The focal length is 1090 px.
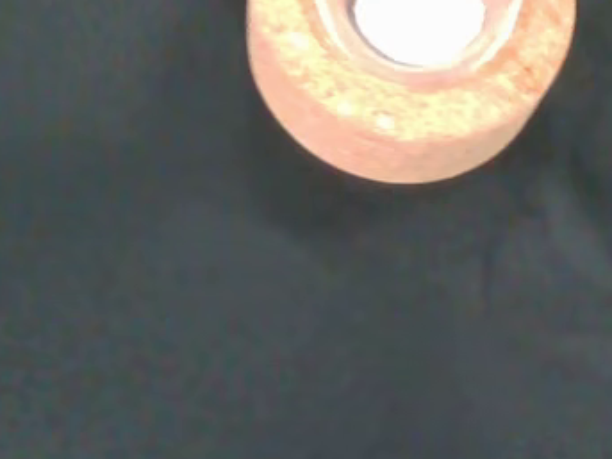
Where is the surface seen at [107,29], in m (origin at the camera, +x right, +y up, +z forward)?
(-0.049, 0.050, 0.282)

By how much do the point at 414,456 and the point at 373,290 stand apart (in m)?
0.042

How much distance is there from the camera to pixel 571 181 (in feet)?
0.923

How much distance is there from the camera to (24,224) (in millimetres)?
264

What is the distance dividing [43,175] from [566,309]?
0.432 ft

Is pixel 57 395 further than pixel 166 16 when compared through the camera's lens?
No

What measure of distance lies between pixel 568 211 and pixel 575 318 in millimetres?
29

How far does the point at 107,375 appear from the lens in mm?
254

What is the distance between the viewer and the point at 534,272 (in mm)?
272

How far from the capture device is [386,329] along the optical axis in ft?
0.866

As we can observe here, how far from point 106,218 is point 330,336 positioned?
0.060 m

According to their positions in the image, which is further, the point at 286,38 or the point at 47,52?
the point at 47,52

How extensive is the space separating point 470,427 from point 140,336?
81 mm

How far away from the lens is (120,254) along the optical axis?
0.264 meters

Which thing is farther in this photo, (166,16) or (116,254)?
(166,16)

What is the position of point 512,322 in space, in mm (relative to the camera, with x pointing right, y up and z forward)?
(51, -23, 267)

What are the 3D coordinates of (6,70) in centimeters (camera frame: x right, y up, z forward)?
(-7.2, 3.8, 27.6)

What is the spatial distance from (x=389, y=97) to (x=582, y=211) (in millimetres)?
64

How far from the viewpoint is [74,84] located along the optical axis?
277 mm

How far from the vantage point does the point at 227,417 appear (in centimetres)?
25.4

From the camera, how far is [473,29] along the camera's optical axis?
257 mm
